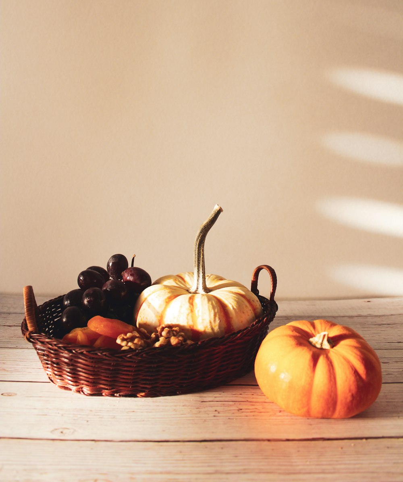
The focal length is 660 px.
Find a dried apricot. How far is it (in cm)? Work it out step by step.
Pixel: (109, 326)
Opposite edges: (88, 323), (132, 330)
Span in the image = √((132 - 88)² + (330 - 323)²) = 45 px
Physical span ≈ 3.4 cm
Distance from the camera = focal length × physical span / span in the image = 660 × 3.4 / 45 = 49.9 cm
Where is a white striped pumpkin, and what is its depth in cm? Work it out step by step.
Pixel: (198, 299)
Opposite edges: (135, 305), (254, 295)
Span in the image = √((254 - 135)² + (305 - 295)²) = 119 px
Physical span ≈ 9.4 cm
Distance from the camera = focal length × physical span / span in the image = 660 × 9.4 / 119 = 52.1 cm
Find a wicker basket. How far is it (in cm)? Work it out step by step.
Pixel: (144, 361)
Opposite edges: (38, 355), (256, 351)
Span in the image = √((256 - 38)² + (355 - 351)²) = 218 px
Physical span ≈ 16.0 cm
Distance from the camera = focal length × physical span / span in the image = 660 × 16.0 / 218 = 48.4 cm
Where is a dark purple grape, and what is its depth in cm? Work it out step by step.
Pixel: (136, 279)
Opposite edges: (123, 272), (149, 286)
Span in the image = √((149 - 123)² + (286 - 272)²) = 30 px
Physical span ≈ 2.5 cm
Distance from the camera = focal length × physical span / span in the image = 660 × 2.5 / 30 = 55.0 cm
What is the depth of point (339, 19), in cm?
71.5
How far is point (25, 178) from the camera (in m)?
0.74
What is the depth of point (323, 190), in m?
0.75
